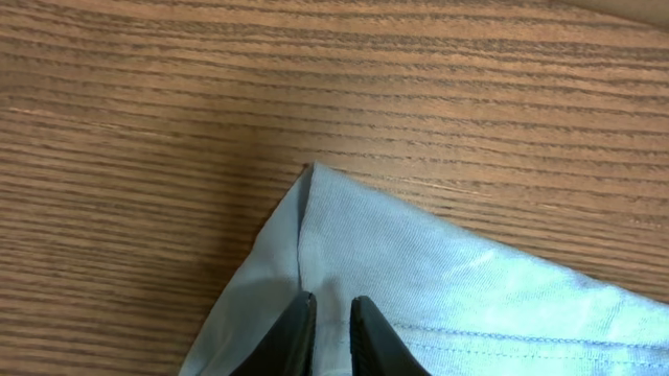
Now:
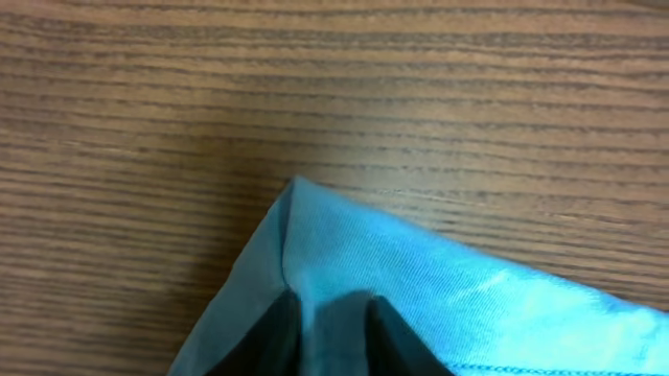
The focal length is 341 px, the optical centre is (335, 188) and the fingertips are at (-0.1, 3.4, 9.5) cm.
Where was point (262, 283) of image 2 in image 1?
[280, 254]
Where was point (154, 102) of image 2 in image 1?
[186, 91]
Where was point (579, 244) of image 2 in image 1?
[559, 231]
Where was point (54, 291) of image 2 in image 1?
[97, 259]
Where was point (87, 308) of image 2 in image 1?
[126, 274]
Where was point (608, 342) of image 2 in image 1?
[579, 313]
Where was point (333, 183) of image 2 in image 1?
[346, 169]
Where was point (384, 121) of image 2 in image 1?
[392, 115]
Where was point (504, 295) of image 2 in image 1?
[491, 271]
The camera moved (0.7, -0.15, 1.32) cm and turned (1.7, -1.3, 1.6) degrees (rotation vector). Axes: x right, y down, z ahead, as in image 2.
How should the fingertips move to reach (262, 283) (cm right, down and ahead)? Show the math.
Match in image 1: (280, 254)
Lens distortion: small
Corrected for the turn = (280, 254) rotated by (-1.7, 1.3, -1.6) degrees = (290, 266)
Disparity in x = 290 - 262 = 28 px
Pixels from centre = 290 - 335 = -45 px
Depth = (focal length · move right - pixels from centre · move ahead) / disparity = (341 · 0.7 - (-45) · 1.32) / 28 = (238.7 - (-59.4)) / 28 = 298.1 / 28 = 10.6 cm
Right of the camera = (x - centre x) · depth / focal length = (262 - 335) · 10.6 / 341 = -2.3 cm
Down from the camera = (y - centre y) · depth / focal length = (283 - 188) · 10.6 / 341 = 3.0 cm
Offset = (right, down, depth) - fingertips = (-2.3, 3.0, 10.6) - (-0.1, 3.4, 9.5) = (-2.2, -0.4, 1.1) cm
Would the fingertips close on that exact spot? maybe
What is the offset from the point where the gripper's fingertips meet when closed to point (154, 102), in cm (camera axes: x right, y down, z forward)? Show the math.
Match in image 1: (186, 91)
Lens distortion: small
Corrected for the turn = (186, 91) rotated by (-1.7, 1.3, -1.6) degrees = (194, 107)
Disparity in x = 194 - 154 = 40 px
Pixels from centre = 194 - 335 = -141 px
Depth = (focal length · move right - pixels from centre · move ahead) / disparity = (341 · 0.7 - (-141) · 1.32) / 40 = (238.7 - (-186.12)) / 40 = 424.82 / 40 = 10.6 cm
Right of the camera = (x - centre x) · depth / focal length = (154 - 335) · 10.6 / 341 = -5.6 cm
Down from the camera = (y - centre y) · depth / focal length = (102 - 188) · 10.6 / 341 = -2.7 cm
Offset = (right, down, depth) - fingertips = (-5.6, -2.7, 10.6) - (-0.1, 3.4, 9.5) = (-5.5, -6.1, 1.1) cm
Would the fingertips close on that exact spot? no
